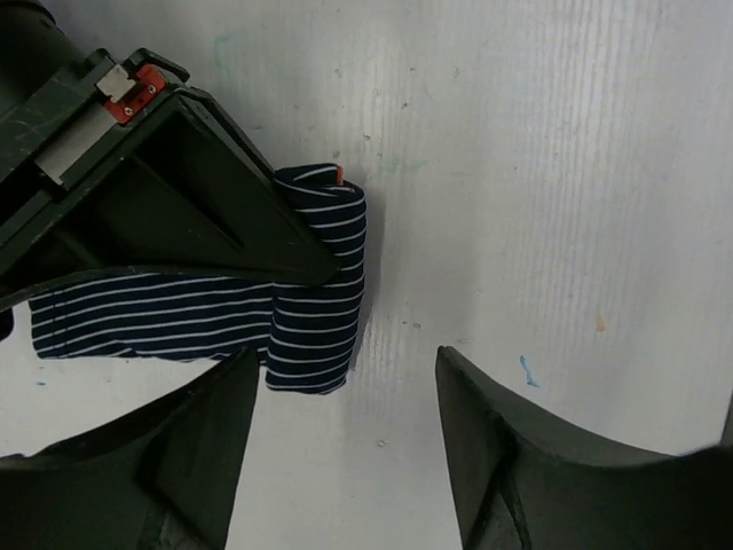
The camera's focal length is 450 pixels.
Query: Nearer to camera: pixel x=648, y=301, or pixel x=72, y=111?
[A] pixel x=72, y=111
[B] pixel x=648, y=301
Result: [A]
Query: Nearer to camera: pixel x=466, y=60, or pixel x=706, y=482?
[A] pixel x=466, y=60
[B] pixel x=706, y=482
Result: [B]
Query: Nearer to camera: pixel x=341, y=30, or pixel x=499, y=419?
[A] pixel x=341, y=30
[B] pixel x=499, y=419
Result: [B]
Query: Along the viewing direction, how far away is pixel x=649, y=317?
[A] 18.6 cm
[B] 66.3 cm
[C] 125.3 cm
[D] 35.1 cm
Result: [A]
